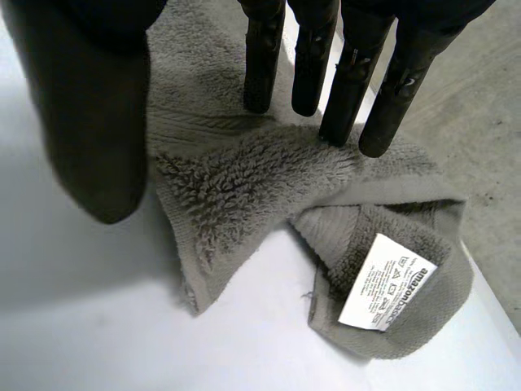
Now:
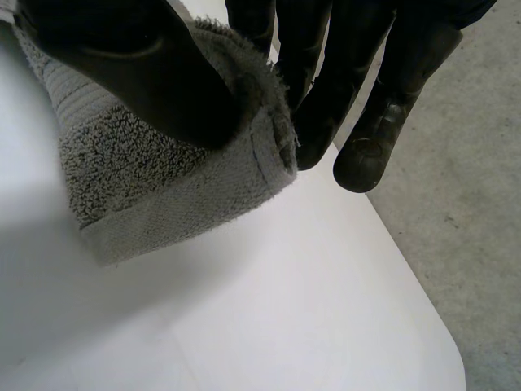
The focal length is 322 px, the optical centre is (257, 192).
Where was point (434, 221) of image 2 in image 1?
out of view
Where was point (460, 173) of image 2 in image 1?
out of view
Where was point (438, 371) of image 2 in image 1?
out of view
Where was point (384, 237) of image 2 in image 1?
[500, 312]
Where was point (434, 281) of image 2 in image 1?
out of view
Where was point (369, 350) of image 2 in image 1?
out of view
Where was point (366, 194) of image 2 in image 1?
[474, 259]
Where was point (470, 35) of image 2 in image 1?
out of view
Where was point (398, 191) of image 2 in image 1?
[516, 261]
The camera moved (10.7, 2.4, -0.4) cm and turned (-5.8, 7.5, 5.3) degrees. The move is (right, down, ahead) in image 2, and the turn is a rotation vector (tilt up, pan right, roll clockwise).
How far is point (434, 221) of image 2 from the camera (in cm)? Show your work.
In image 1: out of view, so can't triangulate
Depth ≈ 59.4 cm
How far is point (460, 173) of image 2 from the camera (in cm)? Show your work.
In image 1: out of view, so can't triangulate
Depth ≈ 56.1 cm
